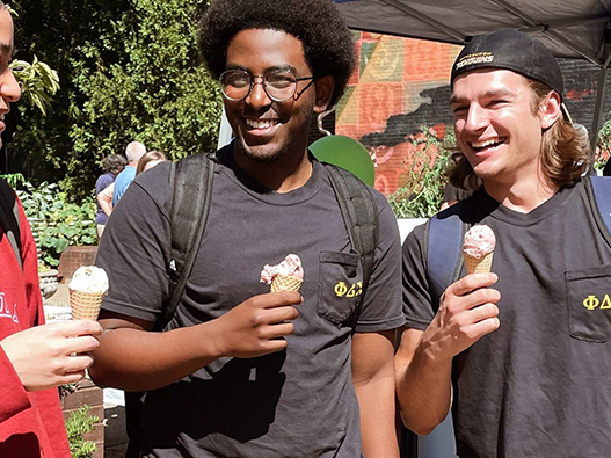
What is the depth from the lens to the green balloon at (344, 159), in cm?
516.0
